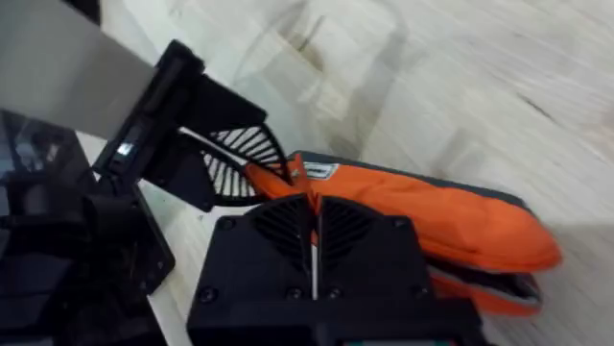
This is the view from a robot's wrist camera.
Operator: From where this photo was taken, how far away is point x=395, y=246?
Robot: around 133 mm
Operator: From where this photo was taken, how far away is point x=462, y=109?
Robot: around 287 mm
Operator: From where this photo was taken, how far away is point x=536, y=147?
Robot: around 257 mm
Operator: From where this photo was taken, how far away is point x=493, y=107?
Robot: around 275 mm
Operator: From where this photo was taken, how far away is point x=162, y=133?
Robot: around 232 mm
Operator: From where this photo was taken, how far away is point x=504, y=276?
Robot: around 218 mm
